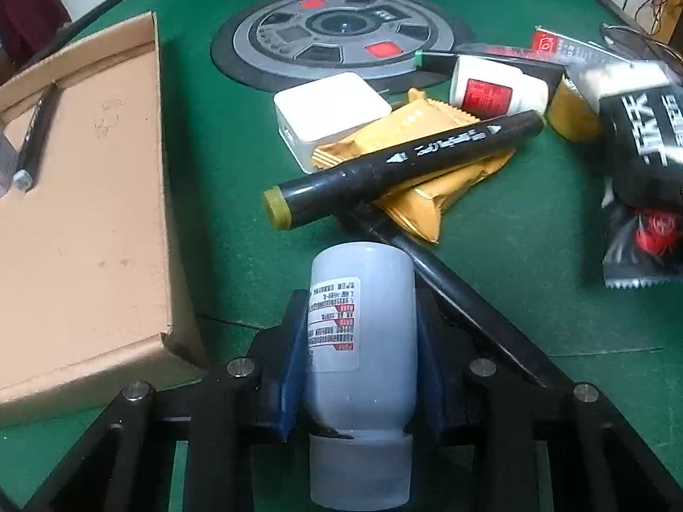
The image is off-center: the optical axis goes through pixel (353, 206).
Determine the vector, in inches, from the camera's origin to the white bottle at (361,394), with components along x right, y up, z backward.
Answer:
(0.0, -1.8, -3.2)
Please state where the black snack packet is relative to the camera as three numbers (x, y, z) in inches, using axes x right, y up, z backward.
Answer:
(4.3, -0.4, -4.3)
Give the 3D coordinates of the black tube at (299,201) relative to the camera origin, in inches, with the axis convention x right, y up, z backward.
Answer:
(-0.7, 0.1, -4.3)
